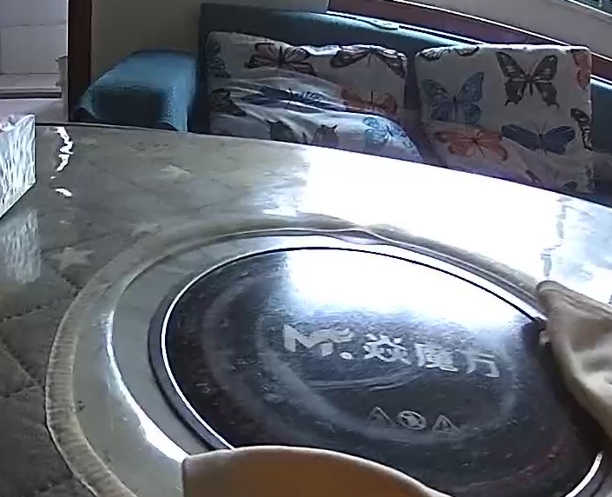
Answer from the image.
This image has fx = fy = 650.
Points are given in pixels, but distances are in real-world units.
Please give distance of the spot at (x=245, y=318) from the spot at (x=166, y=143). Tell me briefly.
I'd say 30.1cm.
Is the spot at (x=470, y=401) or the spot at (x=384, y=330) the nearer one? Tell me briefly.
The spot at (x=470, y=401) is the nearer one.
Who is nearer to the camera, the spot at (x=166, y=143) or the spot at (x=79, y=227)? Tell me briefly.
The spot at (x=79, y=227) is the nearer one.
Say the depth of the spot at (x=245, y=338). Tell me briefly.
31.3cm or so.
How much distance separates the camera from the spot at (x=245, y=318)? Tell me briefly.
About 33.1cm.
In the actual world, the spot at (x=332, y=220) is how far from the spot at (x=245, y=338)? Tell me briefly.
Somewhere around 17.3cm.
